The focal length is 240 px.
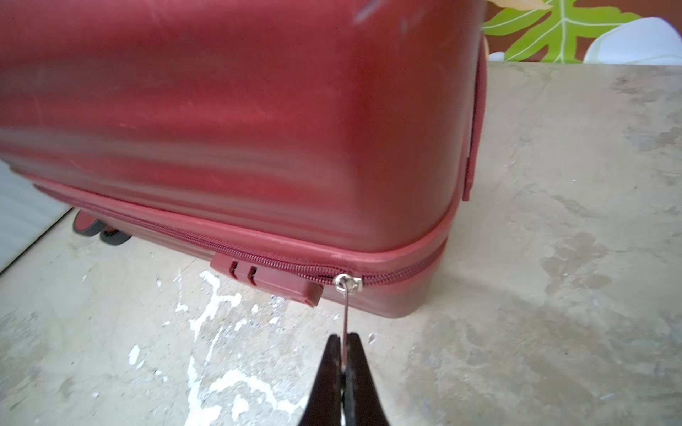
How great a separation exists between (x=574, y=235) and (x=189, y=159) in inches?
12.37

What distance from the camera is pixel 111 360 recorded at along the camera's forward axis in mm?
260

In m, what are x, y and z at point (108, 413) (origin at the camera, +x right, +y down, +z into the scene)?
(-0.224, 0.182, 0.232)

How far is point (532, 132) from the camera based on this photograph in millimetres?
305

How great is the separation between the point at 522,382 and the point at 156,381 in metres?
0.33

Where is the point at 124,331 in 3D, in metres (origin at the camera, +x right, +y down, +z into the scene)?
(-0.247, 0.129, 0.276)

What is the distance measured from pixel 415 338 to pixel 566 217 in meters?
0.19

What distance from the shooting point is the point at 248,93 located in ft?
0.18

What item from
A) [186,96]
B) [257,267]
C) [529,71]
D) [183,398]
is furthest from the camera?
[529,71]

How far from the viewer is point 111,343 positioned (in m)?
0.27

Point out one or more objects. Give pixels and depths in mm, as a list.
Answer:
- silver slider (346, 284): 106 mm
- red lock block (265, 276): 130 mm
- zipper (185, 233): 134 mm

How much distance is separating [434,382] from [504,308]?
0.09 m

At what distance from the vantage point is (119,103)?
0.07 metres

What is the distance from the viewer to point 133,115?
7.2cm

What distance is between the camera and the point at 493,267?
0.749 feet

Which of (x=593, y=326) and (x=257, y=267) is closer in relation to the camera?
(x=257, y=267)

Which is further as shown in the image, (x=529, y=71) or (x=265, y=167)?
(x=529, y=71)

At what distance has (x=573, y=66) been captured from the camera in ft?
1.16
